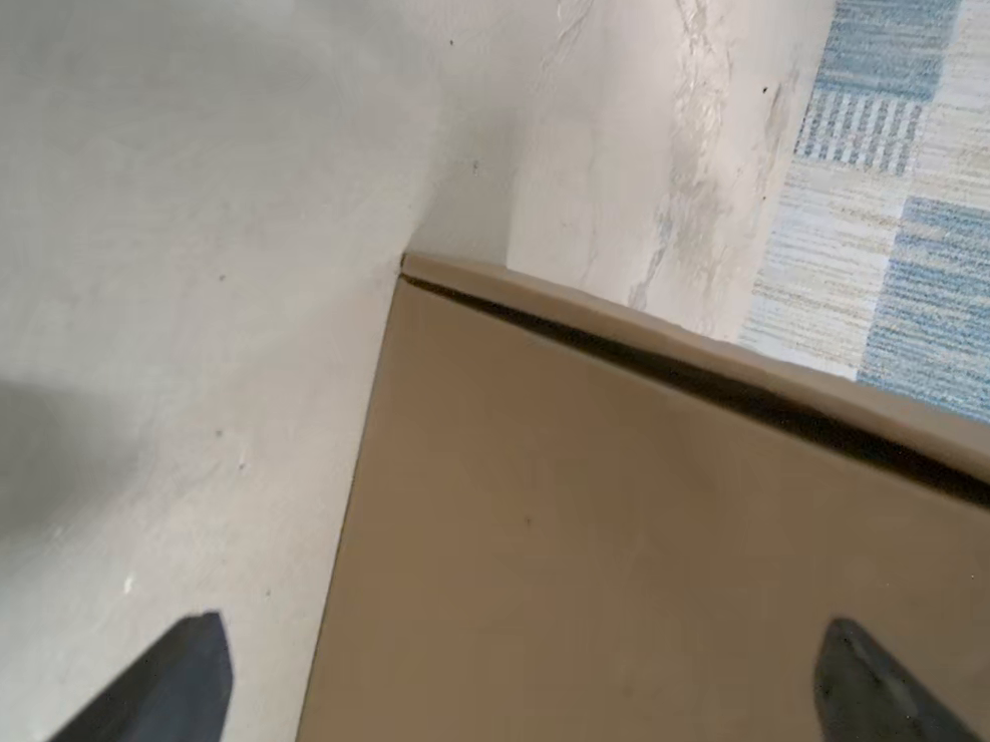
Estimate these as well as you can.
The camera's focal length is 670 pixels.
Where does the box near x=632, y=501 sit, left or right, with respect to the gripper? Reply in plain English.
I'd say right.
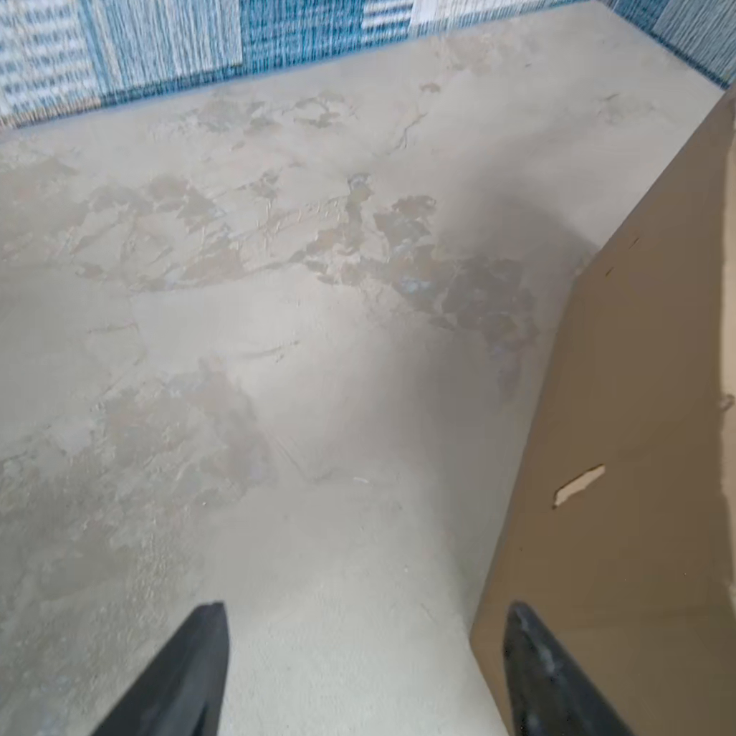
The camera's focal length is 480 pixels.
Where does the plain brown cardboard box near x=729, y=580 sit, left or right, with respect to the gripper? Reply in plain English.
I'd say right.
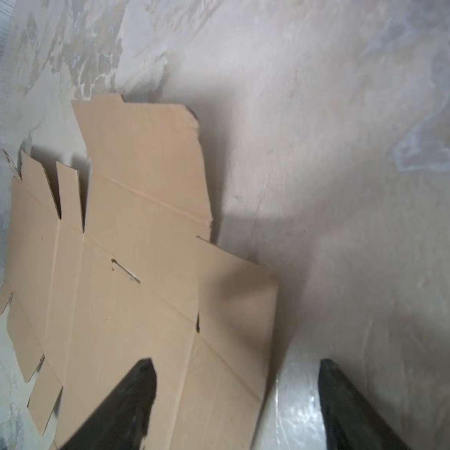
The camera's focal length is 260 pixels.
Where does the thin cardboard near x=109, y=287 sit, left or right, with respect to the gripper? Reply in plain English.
I'd say left.
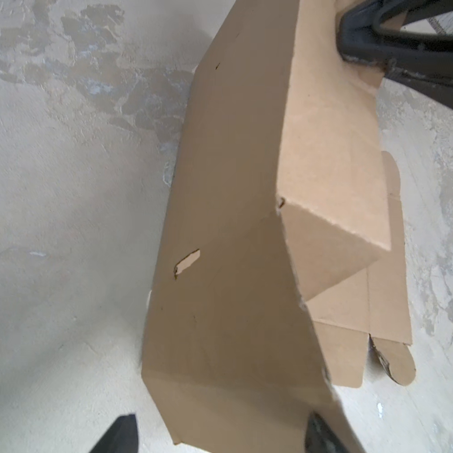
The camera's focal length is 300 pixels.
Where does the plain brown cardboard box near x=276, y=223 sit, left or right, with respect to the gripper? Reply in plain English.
I'd say right.
